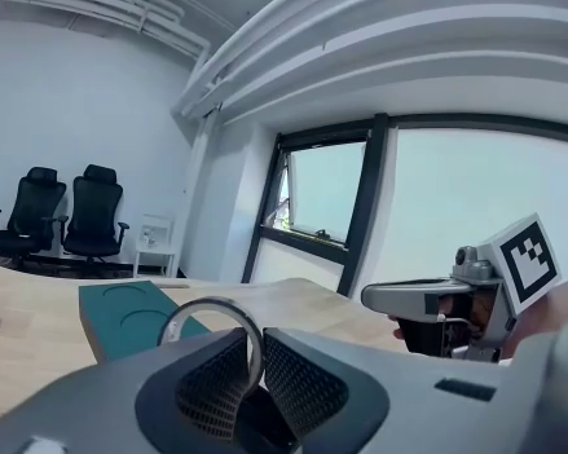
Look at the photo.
* **the surface at column 153, row 142 observed depth:** 1.89 m.
* **viewer distance to the surface at column 96, row 173:** 1.42 m.
* **teal box (x, y):** column 123, row 311
